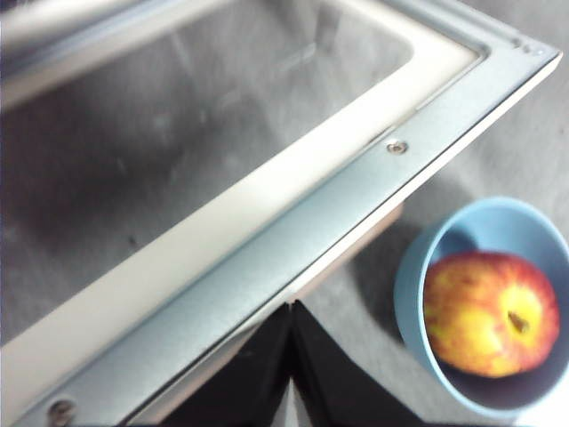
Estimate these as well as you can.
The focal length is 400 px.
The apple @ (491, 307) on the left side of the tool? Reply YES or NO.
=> NO
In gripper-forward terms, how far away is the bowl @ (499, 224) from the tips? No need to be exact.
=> 14 centimeters
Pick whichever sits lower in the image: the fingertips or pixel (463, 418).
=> pixel (463, 418)
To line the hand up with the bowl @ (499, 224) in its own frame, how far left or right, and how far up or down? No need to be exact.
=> 13 centimeters right / 3 centimeters down
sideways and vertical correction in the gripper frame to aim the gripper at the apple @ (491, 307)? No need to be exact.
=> 11 centimeters right / 5 centimeters down
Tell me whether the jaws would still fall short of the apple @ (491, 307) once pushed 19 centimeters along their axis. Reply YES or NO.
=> NO
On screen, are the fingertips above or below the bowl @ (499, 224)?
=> below
